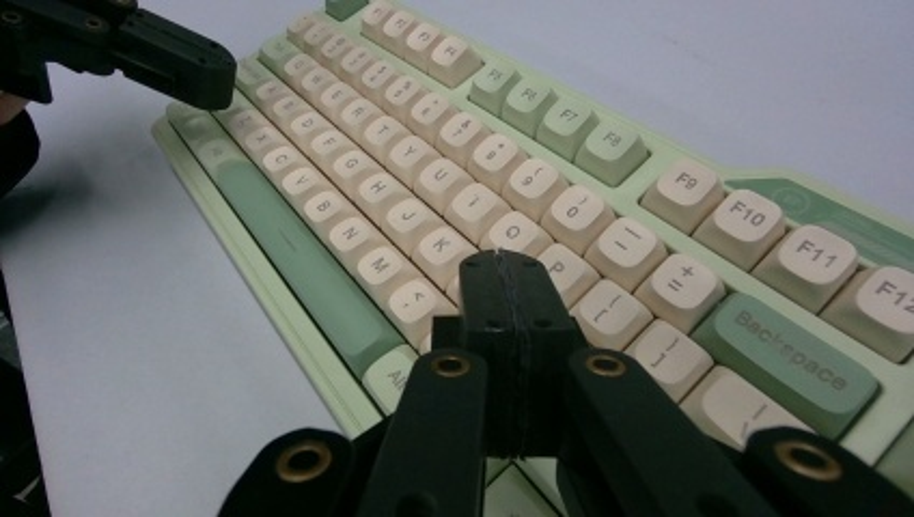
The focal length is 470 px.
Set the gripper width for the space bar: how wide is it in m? 0.017 meters
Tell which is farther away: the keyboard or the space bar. the keyboard
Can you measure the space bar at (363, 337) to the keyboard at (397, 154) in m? 0.075 meters
